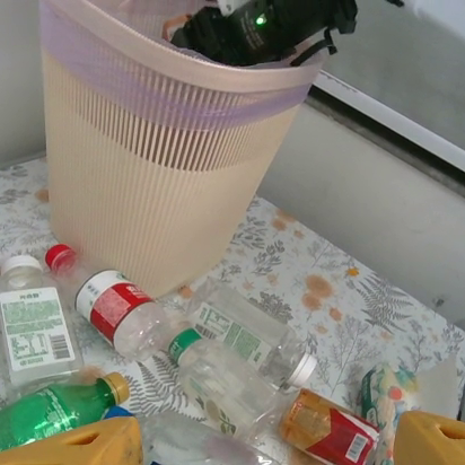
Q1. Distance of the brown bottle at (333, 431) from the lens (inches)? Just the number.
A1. 17.0

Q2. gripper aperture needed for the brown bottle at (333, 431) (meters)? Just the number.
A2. 0.054

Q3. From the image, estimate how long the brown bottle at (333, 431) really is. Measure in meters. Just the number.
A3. 0.107

